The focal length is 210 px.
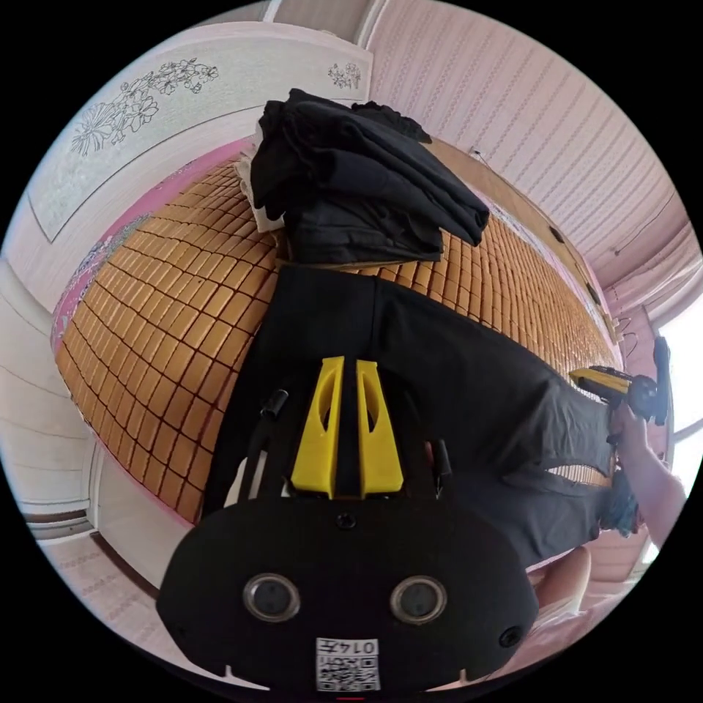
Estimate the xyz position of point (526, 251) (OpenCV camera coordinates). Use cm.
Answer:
(52.6, -32.5, 44.2)

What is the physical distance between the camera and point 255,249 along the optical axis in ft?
0.744

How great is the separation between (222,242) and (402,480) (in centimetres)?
32.4

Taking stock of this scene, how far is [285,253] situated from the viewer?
0.689 feet

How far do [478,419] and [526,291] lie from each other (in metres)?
0.360

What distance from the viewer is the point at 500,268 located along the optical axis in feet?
1.118

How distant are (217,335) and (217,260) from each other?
0.110m

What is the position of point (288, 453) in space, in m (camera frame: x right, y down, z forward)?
(-0.024, 0.034, 0.068)

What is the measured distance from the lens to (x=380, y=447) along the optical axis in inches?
2.83

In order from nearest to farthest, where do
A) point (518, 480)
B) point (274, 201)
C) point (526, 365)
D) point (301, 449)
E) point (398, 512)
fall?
point (398, 512), point (301, 449), point (274, 201), point (518, 480), point (526, 365)

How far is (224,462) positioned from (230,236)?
0.281 metres

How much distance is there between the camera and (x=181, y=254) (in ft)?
0.668

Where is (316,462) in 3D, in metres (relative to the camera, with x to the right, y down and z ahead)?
(-0.013, 0.036, 0.065)

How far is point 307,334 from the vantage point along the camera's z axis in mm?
200

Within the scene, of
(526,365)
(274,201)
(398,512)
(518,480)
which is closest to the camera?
(398,512)

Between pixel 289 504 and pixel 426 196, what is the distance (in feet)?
0.842

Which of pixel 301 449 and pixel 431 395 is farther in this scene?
pixel 431 395

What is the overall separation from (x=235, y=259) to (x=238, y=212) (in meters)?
0.113

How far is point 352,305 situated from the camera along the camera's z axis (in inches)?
8.31

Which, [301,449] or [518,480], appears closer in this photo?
[301,449]

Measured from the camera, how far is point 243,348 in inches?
7.45

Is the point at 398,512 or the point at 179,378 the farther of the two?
the point at 179,378

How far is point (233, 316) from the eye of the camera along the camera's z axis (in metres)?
0.196
